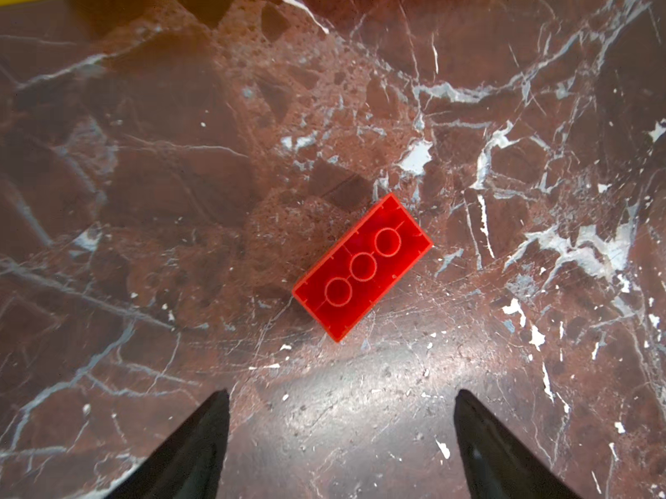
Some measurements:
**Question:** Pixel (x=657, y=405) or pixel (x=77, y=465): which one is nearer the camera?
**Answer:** pixel (x=77, y=465)

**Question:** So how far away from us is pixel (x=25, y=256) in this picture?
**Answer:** ~13.9 cm

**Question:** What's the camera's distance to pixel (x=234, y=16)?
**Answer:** ~14.2 cm

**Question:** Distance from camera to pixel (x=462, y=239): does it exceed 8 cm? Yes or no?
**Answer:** yes

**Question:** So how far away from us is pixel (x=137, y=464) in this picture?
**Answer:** ~14.7 cm

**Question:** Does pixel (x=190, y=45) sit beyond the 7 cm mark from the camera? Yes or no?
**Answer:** yes

